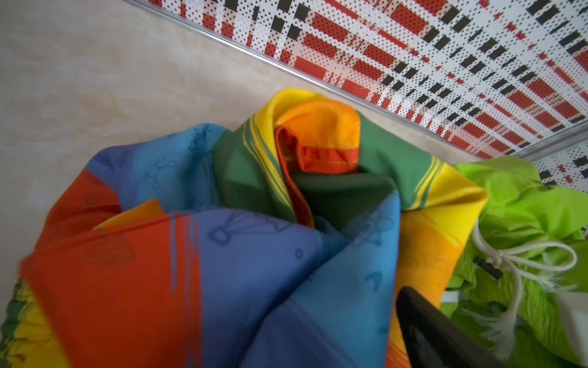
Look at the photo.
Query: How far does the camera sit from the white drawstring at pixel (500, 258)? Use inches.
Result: I'd estimate 8.0 inches.
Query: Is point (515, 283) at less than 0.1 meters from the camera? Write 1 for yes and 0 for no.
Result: 0
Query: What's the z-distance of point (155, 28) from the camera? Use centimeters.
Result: The depth is 28.4 centimeters.
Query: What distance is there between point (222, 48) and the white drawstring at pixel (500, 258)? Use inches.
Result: It's about 17.0 inches.
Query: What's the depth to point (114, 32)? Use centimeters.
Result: It's about 25.5 centimeters away.
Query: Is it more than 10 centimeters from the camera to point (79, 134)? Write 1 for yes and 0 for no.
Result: 1
